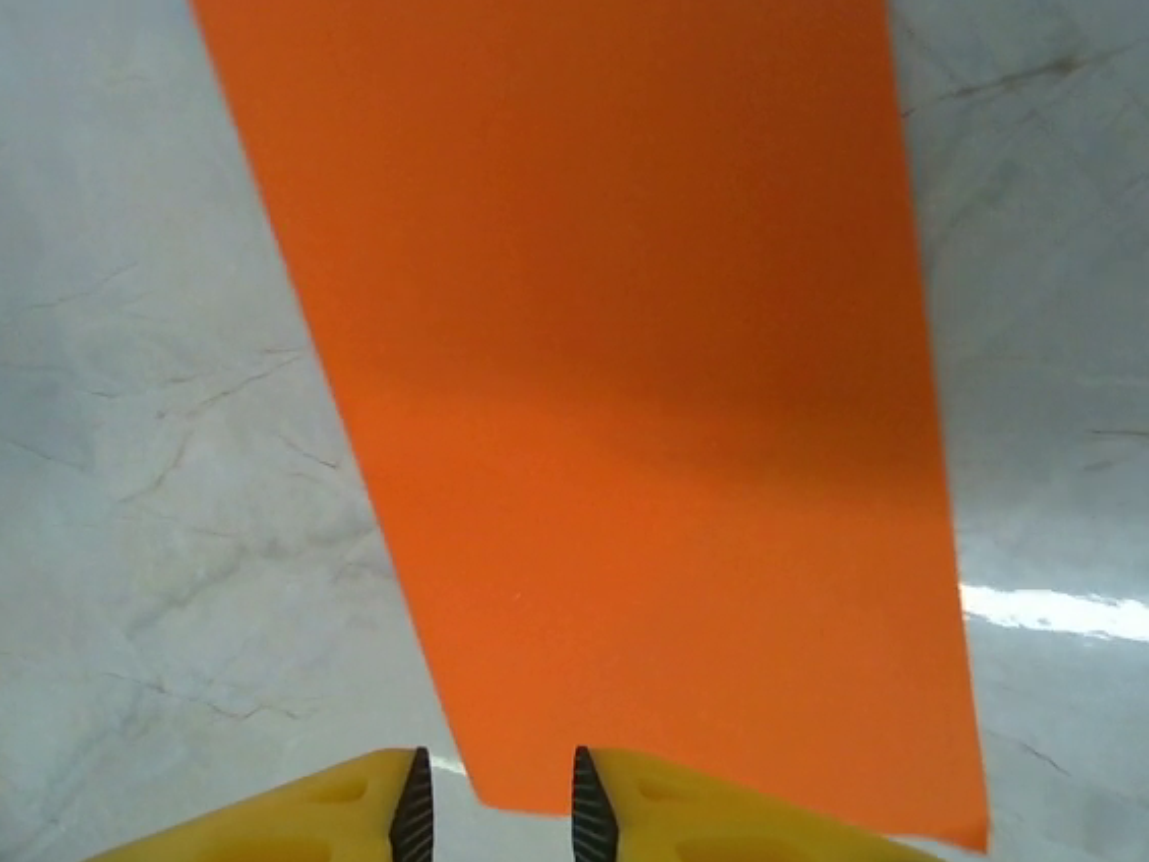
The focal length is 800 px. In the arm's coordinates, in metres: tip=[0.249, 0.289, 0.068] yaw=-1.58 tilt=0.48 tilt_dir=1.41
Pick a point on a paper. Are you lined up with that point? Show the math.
Paper: pixel (639, 403)
Going straight down, the gripper lands at: (650, 575)
Error right in the image ~ -0.003 m
Error up in the image ~ 0.031 m
Image right, in the arm's axes = (cos(yaw), sin(yaw)) = (cos(-1.58), sin(-1.58)) = (-0.009, -1.000)
Image up, in the arm's axes = (-sin(yaw), cos(yaw)) = (1.000, -0.009)
Move = error right * image right + error up * image up = -0.003 * (-0.009, -1.000) + 0.031 * (1.000, -0.009) = (0.031, 0.003) m
Goal = tip + move = (0.249, 0.289) + (0.031, 0.003) = (0.280, 0.292) m
Distance to move = sqrt(0.031**2 + 0.003**2) = 0.031 m
Lined up (within 0.02 m)? 0.031 >= 0.02, so no
